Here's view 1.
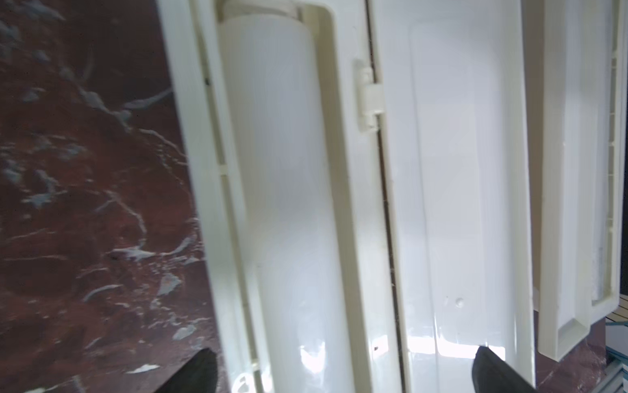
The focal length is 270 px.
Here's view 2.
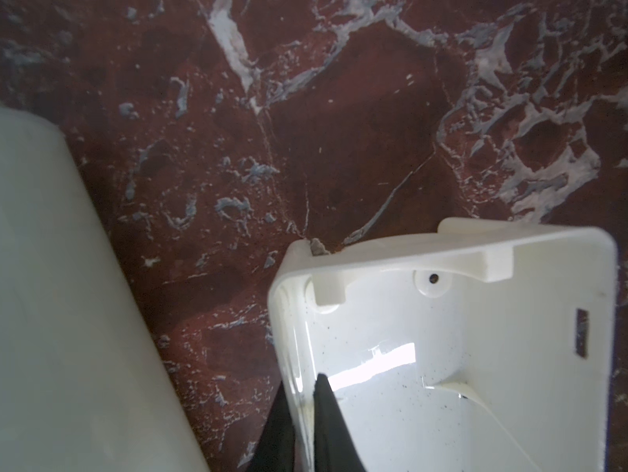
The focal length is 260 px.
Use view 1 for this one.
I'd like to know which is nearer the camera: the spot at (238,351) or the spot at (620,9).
the spot at (238,351)
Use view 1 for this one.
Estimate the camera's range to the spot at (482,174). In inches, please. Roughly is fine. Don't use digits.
six inches
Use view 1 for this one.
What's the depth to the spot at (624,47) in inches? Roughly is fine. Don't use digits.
ten inches
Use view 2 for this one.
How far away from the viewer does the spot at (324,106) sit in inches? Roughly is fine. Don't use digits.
five inches
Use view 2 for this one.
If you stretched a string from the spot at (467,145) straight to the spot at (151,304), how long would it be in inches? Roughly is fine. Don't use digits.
seven inches
